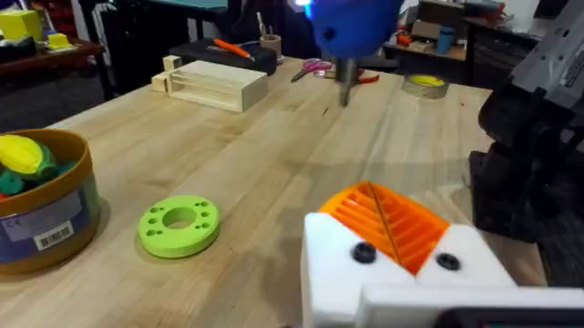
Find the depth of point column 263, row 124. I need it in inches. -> Approximately 24.9 inches
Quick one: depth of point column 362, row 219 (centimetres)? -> Approximately 13.6 centimetres
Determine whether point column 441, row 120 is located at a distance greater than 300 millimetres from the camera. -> Yes
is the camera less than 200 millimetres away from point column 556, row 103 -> No
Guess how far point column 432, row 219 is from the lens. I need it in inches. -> Approximately 5.3 inches
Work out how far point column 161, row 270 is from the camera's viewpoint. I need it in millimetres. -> Approximately 340 millimetres
